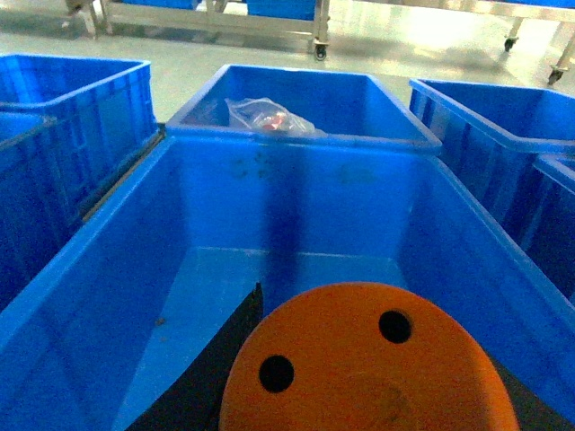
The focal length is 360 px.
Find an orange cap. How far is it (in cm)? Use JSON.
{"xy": [368, 363], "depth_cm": 6.1}
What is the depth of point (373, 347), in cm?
6.2
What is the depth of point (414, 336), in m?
0.071
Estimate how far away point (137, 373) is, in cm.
33.7
